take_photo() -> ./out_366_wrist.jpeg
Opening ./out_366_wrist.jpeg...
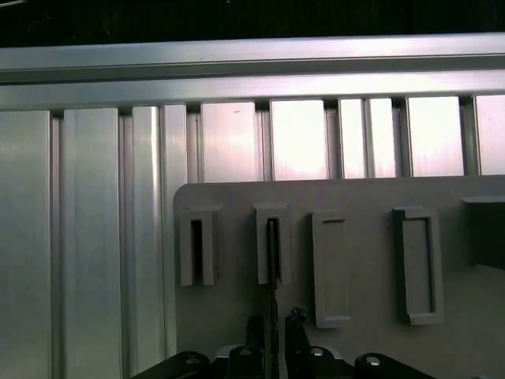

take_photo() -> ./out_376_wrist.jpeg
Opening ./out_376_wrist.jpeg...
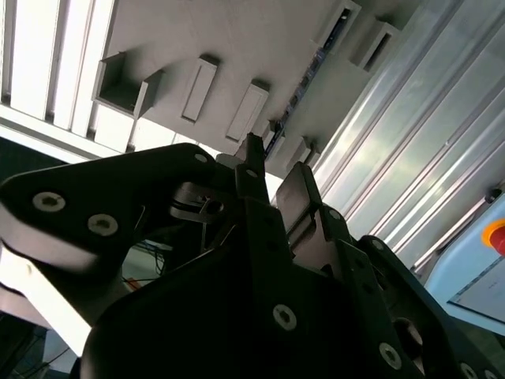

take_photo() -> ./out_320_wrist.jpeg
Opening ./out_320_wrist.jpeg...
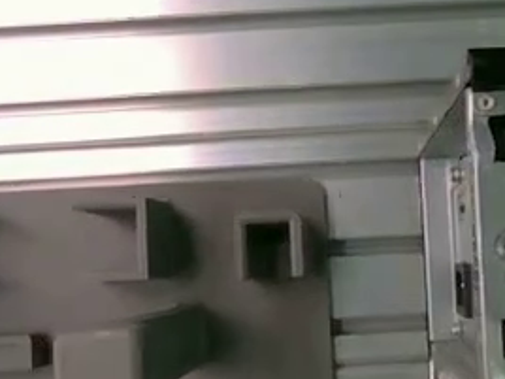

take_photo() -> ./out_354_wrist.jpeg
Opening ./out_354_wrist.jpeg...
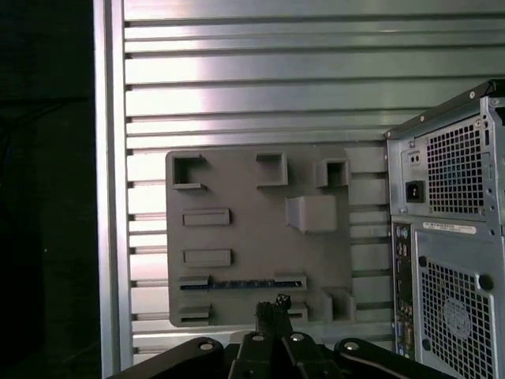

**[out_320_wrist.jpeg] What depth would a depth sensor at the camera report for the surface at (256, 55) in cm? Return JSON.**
{"answer_cm": 39.2}

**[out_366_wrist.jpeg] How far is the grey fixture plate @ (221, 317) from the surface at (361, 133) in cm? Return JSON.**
{"answer_cm": 12.9}

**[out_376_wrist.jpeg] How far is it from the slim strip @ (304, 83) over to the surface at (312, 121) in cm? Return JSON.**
{"answer_cm": 3.7}

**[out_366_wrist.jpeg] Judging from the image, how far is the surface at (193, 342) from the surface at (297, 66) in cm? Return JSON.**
{"answer_cm": 16.5}

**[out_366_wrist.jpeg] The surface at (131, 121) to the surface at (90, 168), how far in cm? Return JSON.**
{"answer_cm": 3.5}

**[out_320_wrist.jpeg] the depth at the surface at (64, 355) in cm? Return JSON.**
{"answer_cm": 24.3}

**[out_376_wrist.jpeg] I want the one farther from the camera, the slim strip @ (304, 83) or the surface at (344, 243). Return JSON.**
{"answer": "slim strip @ (304, 83)"}

